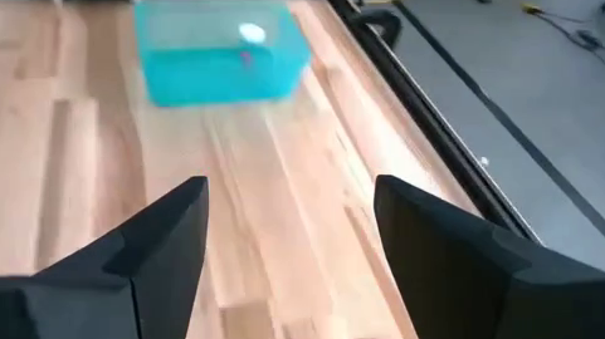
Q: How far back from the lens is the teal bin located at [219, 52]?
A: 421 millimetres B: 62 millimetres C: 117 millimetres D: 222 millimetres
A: A
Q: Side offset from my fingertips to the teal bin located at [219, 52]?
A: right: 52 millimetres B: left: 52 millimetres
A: B
